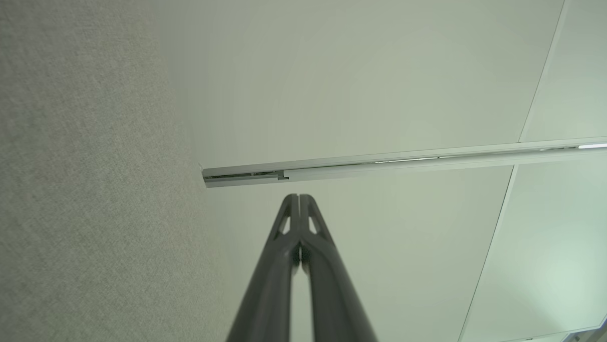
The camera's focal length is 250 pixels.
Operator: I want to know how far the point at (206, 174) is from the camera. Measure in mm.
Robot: 780 millimetres
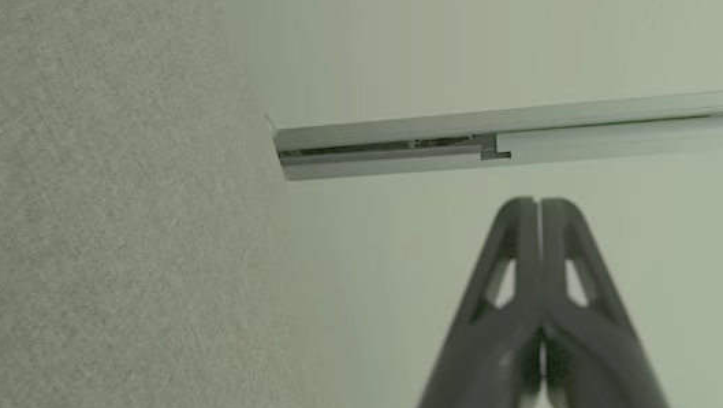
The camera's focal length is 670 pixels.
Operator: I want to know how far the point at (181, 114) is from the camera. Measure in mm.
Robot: 338 millimetres
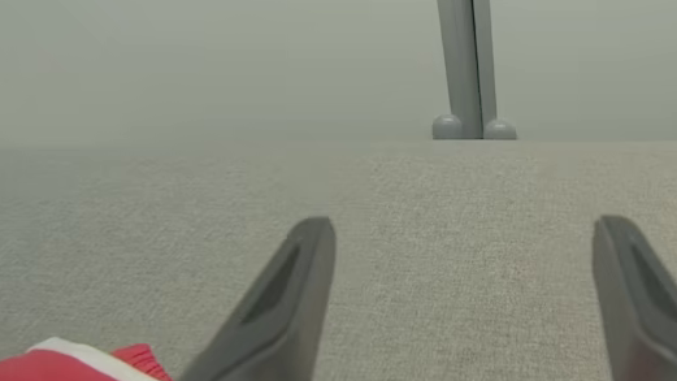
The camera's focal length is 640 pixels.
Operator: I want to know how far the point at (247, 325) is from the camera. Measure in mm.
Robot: 88 millimetres
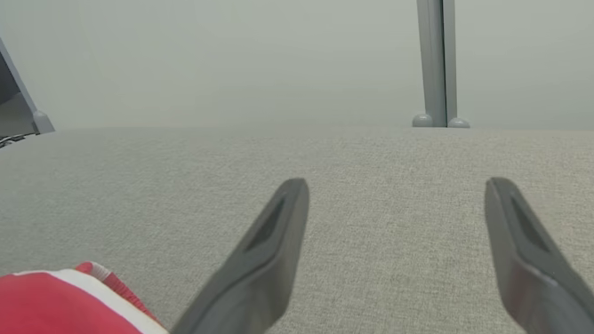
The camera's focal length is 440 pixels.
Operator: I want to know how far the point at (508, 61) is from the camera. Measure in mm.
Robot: 651 millimetres
